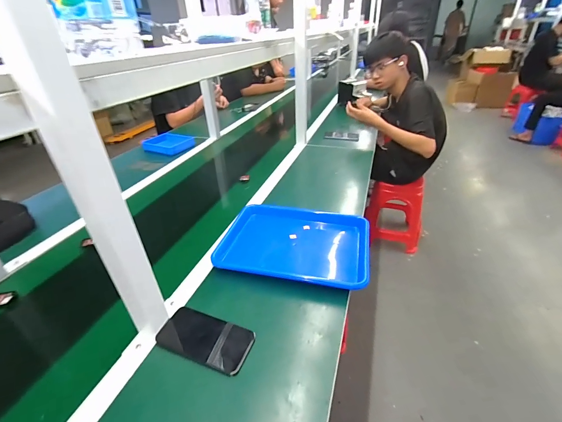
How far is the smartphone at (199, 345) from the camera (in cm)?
49.3
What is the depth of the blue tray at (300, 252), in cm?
69.4
